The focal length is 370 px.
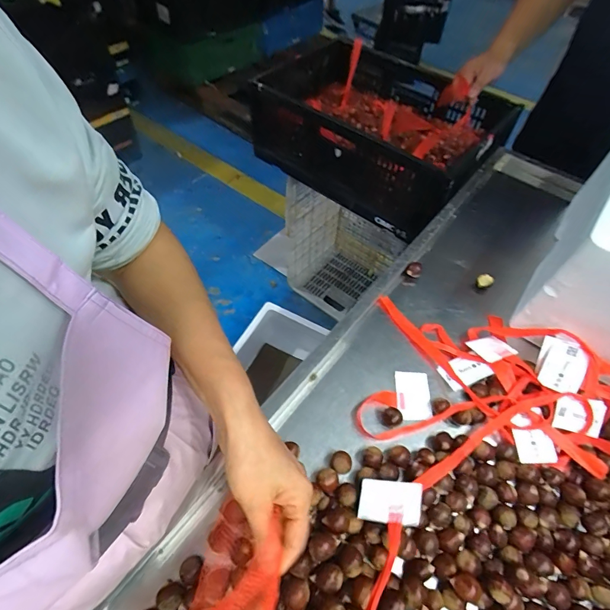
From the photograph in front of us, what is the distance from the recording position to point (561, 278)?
1.416ft

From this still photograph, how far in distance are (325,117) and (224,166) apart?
1163 mm

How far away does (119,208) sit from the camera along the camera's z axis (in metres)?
0.303

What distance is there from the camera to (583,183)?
0.688m

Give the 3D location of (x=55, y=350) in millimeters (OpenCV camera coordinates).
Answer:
(-137, 25, 203)

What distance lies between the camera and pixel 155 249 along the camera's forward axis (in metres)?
0.357

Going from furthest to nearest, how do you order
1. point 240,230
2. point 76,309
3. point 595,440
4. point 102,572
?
point 240,230 > point 595,440 > point 102,572 > point 76,309

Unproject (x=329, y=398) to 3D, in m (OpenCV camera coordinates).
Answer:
(0.031, 0.118, 0.471)

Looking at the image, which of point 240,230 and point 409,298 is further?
point 240,230

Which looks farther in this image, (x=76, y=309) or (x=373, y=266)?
(x=373, y=266)

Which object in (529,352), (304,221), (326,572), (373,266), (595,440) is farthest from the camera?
(373,266)

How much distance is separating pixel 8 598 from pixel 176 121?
2.248 metres

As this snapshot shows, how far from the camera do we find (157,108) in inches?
80.66

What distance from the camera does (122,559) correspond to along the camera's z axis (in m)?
0.304

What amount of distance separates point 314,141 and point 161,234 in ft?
2.233

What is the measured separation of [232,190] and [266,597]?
1.794 metres

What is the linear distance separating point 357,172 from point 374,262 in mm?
681

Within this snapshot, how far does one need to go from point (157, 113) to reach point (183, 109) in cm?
16.6

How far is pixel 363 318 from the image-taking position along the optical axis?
1.733ft

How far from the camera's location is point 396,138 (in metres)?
0.977

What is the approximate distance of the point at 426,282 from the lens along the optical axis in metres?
0.587

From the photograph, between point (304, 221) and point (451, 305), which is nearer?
point (451, 305)

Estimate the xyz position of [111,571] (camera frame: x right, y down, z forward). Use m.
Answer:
(-0.157, 0.216, 0.301)
